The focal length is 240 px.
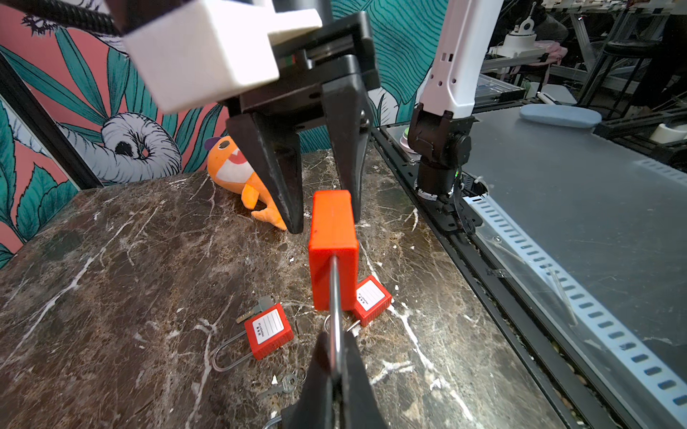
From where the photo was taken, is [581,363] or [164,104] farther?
[581,363]

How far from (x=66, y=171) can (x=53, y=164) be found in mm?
26

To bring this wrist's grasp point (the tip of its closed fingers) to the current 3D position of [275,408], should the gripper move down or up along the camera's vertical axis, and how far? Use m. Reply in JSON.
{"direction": "down", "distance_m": 0.134}

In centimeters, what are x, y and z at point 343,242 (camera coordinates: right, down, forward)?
(0.3, 1.4, 9.8)

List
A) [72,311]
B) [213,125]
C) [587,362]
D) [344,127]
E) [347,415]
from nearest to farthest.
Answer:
1. [347,415]
2. [344,127]
3. [587,362]
4. [72,311]
5. [213,125]

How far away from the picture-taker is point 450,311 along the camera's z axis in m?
0.294

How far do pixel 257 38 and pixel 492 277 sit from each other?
0.367 metres

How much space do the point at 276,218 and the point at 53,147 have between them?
1.883 ft

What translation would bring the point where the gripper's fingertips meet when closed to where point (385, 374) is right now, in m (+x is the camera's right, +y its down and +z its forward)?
(0.052, 0.112, 0.156)

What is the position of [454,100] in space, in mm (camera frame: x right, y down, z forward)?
(161, -135, 326)

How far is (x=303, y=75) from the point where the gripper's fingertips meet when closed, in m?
0.121

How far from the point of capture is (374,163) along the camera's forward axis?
55.8 cm

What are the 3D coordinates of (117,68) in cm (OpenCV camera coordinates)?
(-46.0, -27.2, 50.5)

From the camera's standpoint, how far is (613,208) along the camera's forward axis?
39.2 centimetres

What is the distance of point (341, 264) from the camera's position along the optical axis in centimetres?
9.9

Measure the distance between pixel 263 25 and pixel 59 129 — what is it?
2.516ft

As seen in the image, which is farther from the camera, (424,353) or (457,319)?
(457,319)

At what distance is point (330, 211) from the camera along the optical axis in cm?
11.8

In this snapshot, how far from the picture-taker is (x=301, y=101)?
13.8 cm

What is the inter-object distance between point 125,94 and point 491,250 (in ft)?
2.546

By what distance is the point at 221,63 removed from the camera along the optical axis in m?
0.065

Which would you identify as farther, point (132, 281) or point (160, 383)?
point (132, 281)

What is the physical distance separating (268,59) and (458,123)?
33.2 centimetres

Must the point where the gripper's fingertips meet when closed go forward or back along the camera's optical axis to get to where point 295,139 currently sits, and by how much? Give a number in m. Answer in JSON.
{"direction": "forward", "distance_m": 0.089}

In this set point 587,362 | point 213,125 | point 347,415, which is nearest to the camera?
point 347,415

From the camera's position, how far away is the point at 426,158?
1.307 ft

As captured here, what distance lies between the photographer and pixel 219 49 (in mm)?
63
